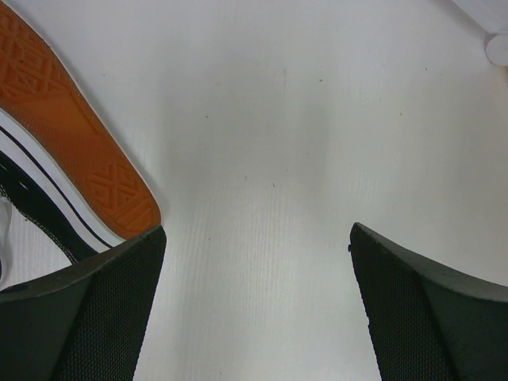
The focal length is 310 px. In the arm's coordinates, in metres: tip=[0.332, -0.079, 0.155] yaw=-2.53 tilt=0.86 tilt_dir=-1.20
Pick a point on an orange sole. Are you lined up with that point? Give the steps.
Orange sole: at (40, 94)
Spot straight below the gripper: (216, 203)
Gap right in the picture ≈ -0.126 m
Gap up in the picture ≈ 0.082 m
Picture right, in the arm's axes = (cos(yaw), sin(yaw)) = (cos(-2.53), sin(-2.53)) = (-0.819, -0.574)
Picture up, in the arm's axes = (-sin(yaw), cos(yaw)) = (0.574, -0.819)
Move = gap right × picture right + gap up × picture up = -0.126 × (-0.819, -0.574) + 0.082 × (0.574, -0.819) = (0.150, 0.005) m
Target = tip + move = (0.332, -0.079) + (0.150, 0.005) = (0.482, -0.074) m
Length of the move = √(0.150² + 0.005²) = 0.150 m
Lined up (within 0.02 m)? 0.150 ≥ 0.02, so no
